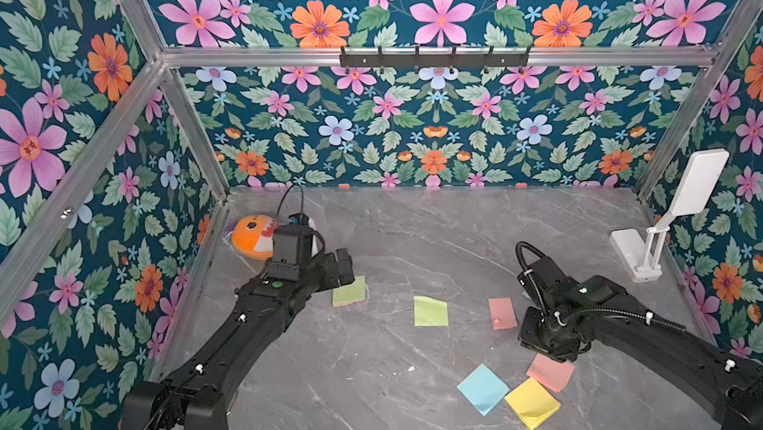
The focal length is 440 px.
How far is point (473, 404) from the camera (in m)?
0.861
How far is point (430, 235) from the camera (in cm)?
112.8
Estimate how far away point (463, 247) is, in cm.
110.4
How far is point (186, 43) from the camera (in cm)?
94.0
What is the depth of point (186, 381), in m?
0.458
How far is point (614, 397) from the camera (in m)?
0.874
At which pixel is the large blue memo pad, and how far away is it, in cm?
(484, 388), 88.2 cm
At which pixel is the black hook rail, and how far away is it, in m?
(351, 57), 0.936 m
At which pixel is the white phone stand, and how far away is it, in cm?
(641, 261), 101.3 cm
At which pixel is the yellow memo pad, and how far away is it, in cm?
(532, 403), 85.8 cm
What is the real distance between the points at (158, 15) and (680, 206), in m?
1.109
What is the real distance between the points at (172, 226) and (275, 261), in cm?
50.5
